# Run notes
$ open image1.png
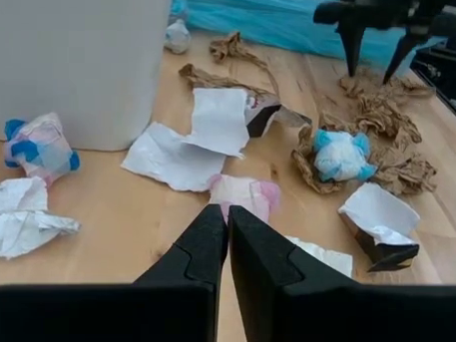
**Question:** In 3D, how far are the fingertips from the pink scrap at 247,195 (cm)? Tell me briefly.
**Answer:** About 12.8 cm straight-line.

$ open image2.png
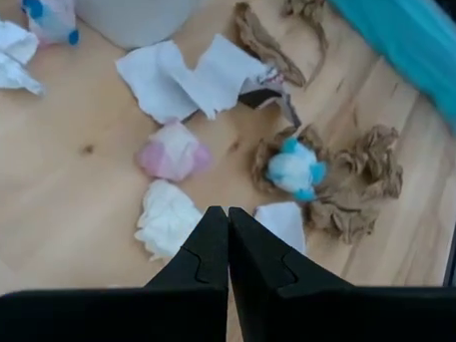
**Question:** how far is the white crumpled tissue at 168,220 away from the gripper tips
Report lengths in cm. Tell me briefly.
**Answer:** I'd put it at 14.9 cm.

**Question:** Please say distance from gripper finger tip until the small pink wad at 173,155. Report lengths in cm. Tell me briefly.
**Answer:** Around 16.1 cm to the small pink wad at 173,155.

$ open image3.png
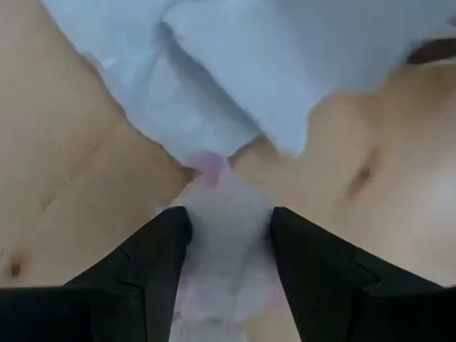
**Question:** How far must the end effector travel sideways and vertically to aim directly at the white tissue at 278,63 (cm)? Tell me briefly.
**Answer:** The move is 1.8 cm right and 5.0 cm up.

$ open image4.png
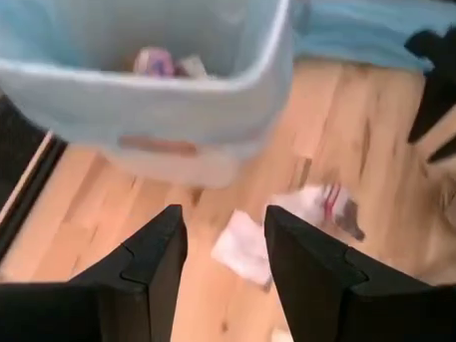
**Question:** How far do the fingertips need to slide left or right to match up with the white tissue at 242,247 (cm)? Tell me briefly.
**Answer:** That's 4.6 cm right.

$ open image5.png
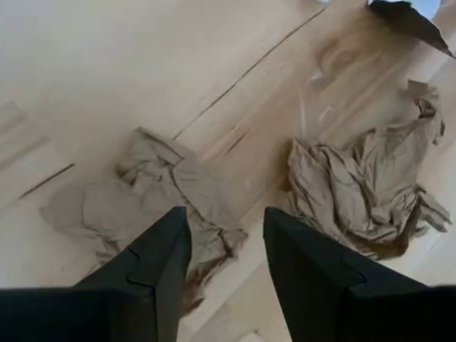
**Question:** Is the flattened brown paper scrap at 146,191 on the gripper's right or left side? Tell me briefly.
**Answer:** That's left.

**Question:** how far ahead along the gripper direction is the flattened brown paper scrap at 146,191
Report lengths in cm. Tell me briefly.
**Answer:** Around 2.8 cm forward.

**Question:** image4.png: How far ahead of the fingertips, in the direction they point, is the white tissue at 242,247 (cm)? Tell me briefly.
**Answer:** That'd be 27.1 cm.

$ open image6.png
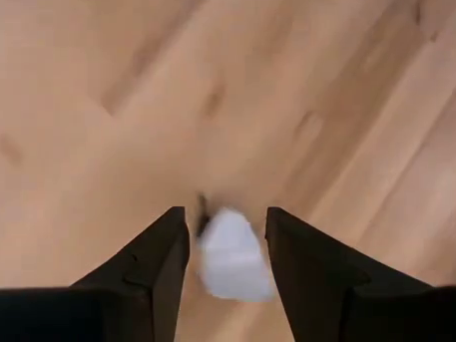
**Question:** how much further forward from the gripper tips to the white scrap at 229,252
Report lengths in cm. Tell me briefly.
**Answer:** Looks like 8.8 cm.

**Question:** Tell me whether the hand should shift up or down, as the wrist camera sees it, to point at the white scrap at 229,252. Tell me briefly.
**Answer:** In the picture, down.

